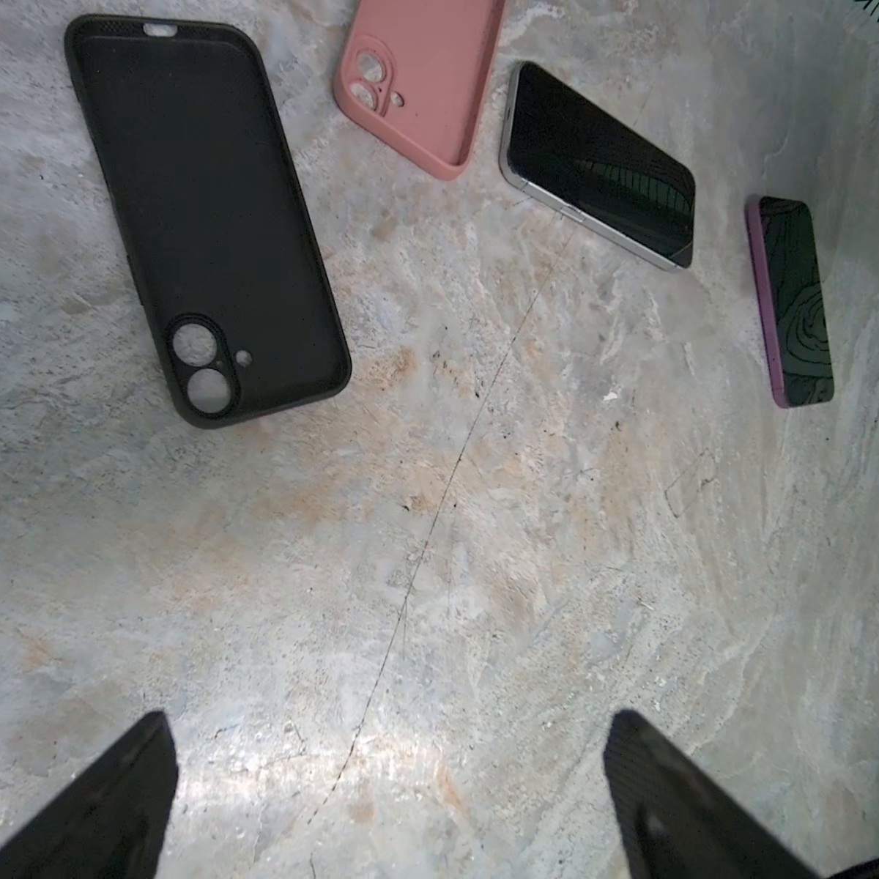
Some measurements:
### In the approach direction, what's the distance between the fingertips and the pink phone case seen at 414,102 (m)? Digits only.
0.23

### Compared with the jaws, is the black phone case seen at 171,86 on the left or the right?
left

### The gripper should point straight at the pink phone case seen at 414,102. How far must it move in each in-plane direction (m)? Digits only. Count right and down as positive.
+0.02, -0.12

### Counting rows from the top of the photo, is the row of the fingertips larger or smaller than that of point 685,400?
larger

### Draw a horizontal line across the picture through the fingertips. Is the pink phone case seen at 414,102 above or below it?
above

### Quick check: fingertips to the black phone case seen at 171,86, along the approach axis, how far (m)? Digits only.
0.18

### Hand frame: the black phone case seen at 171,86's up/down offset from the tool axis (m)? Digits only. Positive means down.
-0.12

